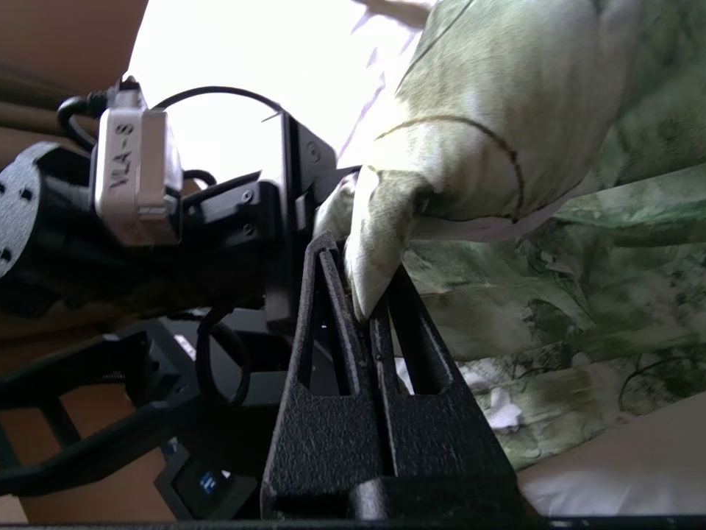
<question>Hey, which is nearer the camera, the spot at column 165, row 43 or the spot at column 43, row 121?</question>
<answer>The spot at column 165, row 43.</answer>
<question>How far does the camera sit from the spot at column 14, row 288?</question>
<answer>0.196 metres.</answer>
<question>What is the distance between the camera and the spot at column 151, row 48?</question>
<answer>0.745 metres.</answer>
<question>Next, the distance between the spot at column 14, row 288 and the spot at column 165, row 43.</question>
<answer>0.661 metres.</answer>
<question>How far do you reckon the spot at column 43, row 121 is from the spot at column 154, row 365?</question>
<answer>1.541 metres.</answer>
